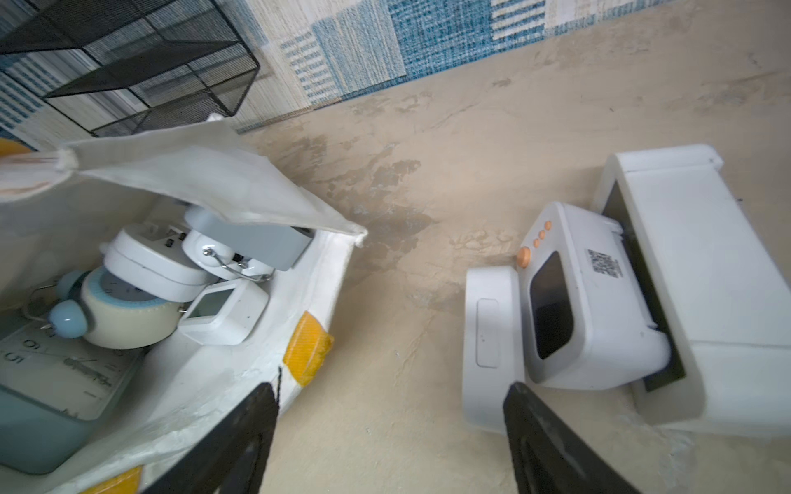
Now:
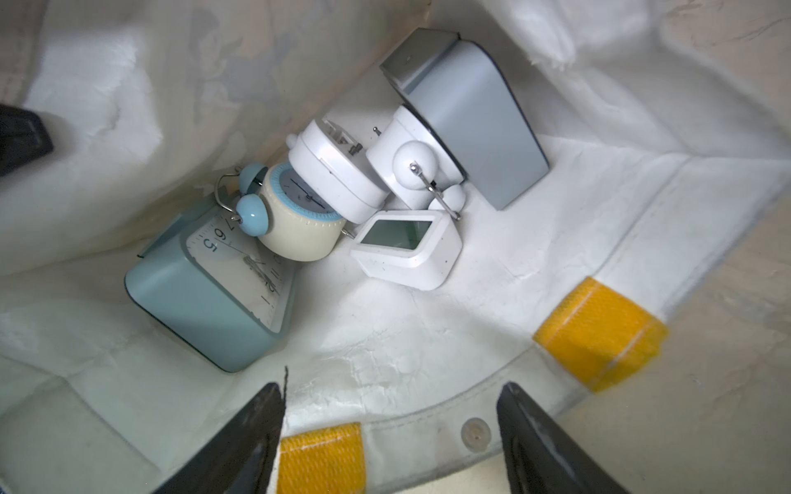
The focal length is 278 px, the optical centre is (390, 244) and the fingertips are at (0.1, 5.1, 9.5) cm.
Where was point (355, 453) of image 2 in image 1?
[129, 488]
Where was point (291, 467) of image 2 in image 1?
out of view
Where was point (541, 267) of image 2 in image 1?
[297, 308]
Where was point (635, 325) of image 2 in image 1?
[316, 337]
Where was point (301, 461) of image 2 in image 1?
out of view
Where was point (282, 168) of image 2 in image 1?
[102, 270]
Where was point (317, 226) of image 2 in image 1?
[142, 313]
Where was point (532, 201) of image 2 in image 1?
[305, 259]
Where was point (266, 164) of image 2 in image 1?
[89, 268]
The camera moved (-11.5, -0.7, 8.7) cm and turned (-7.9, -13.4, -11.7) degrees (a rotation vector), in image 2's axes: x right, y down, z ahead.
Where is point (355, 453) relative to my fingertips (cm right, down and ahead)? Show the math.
In image 1: (129, 488)
Lens distortion: small
Corrected for the turn = (129, 488) rotated by (7.9, 13.4, 11.7) degrees = (217, 358)
Disparity in x = 217 - 355 = -138 px
Pixels from centre = 217 - 390 = -173 px
Depth = (focal length * move right - pixels from centre * move ahead) / disparity = (278 * (-11.5) - (-173) * 8.7) / (-138) = (-3197 - (-1505.1)) / (-138) = -1691.9 / (-138) = 12.3 cm
Right of the camera: about -1.6 cm
Down from the camera: about 8.7 cm
Offset = (right, down, depth) - fingertips = (-1.6, 8.7, 12.3) - (0.1, 5.1, 9.5) = (-1.7, 3.6, 2.8) cm
Between the fingers? no
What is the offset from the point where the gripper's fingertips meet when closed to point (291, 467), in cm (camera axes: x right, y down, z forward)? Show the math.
In image 1: out of view, so can't triangulate
Depth: about 12.3 cm
Right of the camera: about -4.4 cm
Down from the camera: about 9.2 cm
Offset = (right, down, depth) - fingertips = (-4.4, 9.2, 12.3) - (0.1, 5.1, 9.5) = (-4.5, 4.1, 2.8) cm
Between the fingers? no
